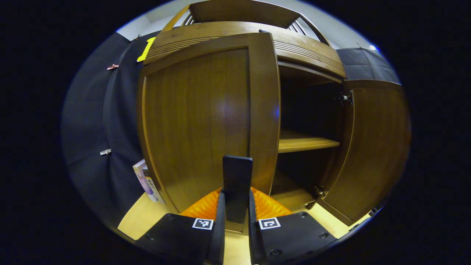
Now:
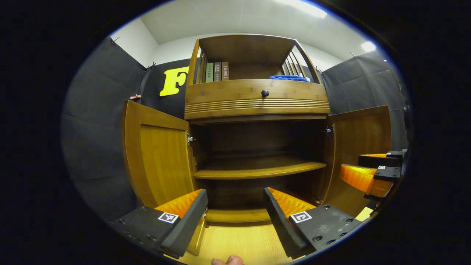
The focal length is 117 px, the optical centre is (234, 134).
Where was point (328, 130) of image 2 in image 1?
[344, 97]
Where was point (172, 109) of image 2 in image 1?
hidden
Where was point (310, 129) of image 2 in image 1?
[316, 98]
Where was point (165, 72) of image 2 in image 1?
[148, 40]
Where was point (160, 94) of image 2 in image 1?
[137, 60]
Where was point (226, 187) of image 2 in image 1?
hidden
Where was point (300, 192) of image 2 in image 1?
[296, 177]
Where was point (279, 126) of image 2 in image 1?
hidden
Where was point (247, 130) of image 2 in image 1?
hidden
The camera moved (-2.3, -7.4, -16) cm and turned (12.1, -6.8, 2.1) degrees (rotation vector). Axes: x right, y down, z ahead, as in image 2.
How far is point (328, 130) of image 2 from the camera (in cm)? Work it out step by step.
In image 1: (344, 97)
Lens distortion: too large to triangulate
Depth by eye ≈ 35.4 cm
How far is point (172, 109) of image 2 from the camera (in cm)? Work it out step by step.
In image 1: hidden, so can't triangulate
Depth by eye ≈ 82.1 cm
